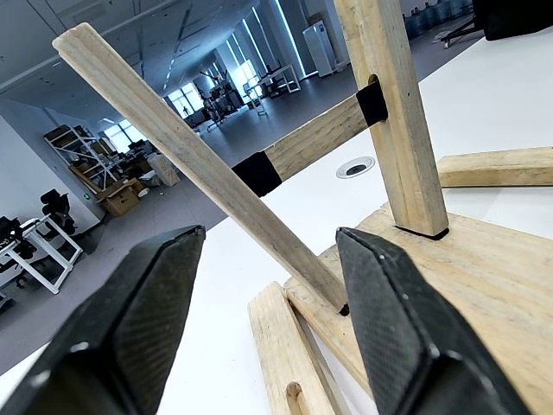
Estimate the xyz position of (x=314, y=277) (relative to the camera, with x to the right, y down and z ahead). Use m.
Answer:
(0.024, 0.035, 0.166)

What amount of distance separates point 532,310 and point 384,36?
0.171 meters

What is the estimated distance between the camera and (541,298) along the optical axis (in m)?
0.133

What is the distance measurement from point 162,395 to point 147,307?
2.6cm

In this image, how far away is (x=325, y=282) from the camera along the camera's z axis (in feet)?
0.554

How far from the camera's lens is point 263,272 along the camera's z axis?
0.297 metres

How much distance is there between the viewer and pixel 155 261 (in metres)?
0.068

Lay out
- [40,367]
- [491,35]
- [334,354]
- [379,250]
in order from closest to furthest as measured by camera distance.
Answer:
[40,367], [379,250], [334,354], [491,35]

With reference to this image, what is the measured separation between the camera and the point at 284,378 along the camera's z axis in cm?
16.8

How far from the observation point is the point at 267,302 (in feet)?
0.747

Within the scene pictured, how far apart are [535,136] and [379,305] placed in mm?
337

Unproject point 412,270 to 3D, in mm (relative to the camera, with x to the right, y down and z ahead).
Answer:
(33, 12, 64)

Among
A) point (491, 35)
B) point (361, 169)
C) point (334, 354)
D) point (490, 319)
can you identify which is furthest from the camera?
point (491, 35)

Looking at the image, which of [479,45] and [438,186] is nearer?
[438,186]

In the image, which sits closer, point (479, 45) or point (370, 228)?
point (370, 228)

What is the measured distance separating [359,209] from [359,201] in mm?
17

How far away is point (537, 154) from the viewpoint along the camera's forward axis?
219mm

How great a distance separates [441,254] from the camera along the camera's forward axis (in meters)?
0.181

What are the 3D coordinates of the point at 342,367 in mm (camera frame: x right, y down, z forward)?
(44, 98, 176)

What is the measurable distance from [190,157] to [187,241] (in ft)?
0.219

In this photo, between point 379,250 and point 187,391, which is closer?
point 379,250

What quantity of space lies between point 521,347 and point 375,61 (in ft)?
0.580

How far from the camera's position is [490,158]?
0.801ft
